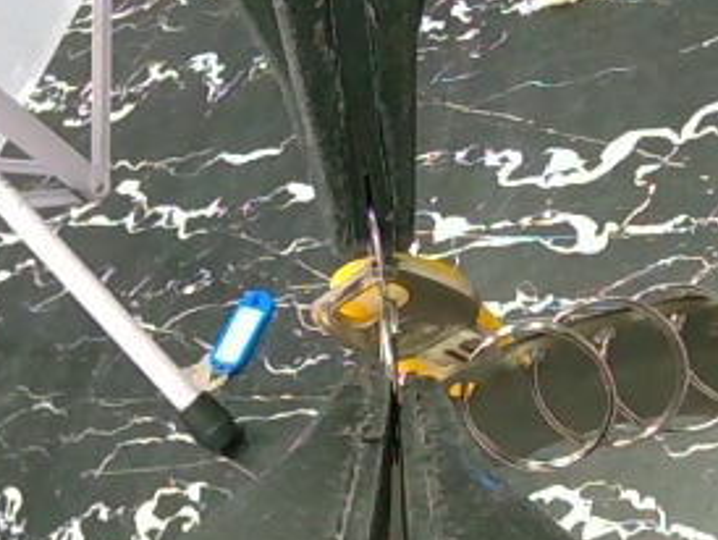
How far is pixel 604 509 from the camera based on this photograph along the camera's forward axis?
367 millimetres

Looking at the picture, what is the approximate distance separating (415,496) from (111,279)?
553 mm

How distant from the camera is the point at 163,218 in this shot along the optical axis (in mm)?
632

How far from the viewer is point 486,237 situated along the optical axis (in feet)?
1.553

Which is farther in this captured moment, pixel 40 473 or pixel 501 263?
pixel 40 473

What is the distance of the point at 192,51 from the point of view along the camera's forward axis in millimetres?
732

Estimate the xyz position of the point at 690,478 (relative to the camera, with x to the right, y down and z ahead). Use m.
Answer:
(0.117, 0.073, 0.355)

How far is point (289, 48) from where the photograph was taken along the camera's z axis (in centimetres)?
12.8

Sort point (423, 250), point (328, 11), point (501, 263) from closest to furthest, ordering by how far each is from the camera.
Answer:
point (328, 11), point (501, 263), point (423, 250)

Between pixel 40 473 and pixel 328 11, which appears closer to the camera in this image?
pixel 328 11

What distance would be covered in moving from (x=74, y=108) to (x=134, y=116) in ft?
0.281

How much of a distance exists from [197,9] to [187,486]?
0.403 metres

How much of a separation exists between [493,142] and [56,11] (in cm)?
52.0

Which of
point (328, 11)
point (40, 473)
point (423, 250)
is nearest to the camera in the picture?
point (328, 11)

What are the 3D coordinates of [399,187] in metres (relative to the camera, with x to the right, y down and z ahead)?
(0.006, -0.011, 0.138)

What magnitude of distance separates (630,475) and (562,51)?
23.7 cm

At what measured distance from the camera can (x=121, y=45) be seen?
2.630 feet

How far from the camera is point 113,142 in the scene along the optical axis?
28.42 inches

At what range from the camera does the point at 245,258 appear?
22.33 inches

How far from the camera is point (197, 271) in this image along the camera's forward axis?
1.913ft

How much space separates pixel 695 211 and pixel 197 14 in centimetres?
45.8

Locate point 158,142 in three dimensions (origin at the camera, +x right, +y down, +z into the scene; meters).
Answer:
(-0.132, -0.084, 0.689)
